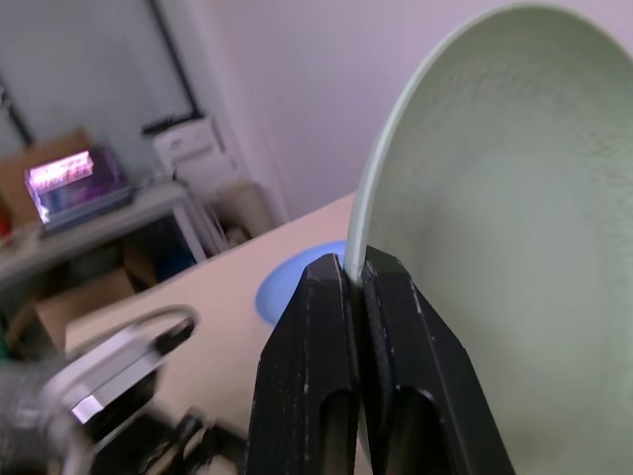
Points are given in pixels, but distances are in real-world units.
A straight line from the spot at (604, 258) to the spot at (540, 166) would be 5.1 cm long.
Checking the spot at (604, 262) against the spot at (317, 269), the one with less depth is the spot at (317, 269).
From where the picture was taken, the spot at (590, 353) is about 15.5 cm away.
Relative to the camera, the spot at (612, 239) sits at a depth of 16.7 cm.
A straight line from the spot at (590, 353) to the spot at (601, 339) would be 0.8 cm long.
From where the picture was taken, the spot at (601, 339) is about 15.8 cm away.
The estimated depth of the spot at (604, 258) from the camera is 16.6 cm.
